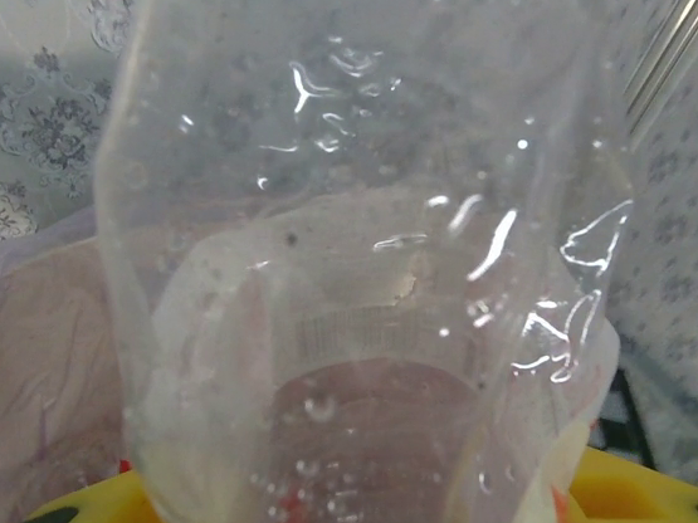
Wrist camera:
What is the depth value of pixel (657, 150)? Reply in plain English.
The depth is 64.6cm.
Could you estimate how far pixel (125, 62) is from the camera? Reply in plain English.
Maybe 30.5cm.
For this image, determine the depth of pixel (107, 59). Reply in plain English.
I'd say 30.7cm.
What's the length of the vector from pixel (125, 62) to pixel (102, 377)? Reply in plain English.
approx 19.3cm
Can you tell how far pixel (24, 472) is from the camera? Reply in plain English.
Estimated at 28.2cm.
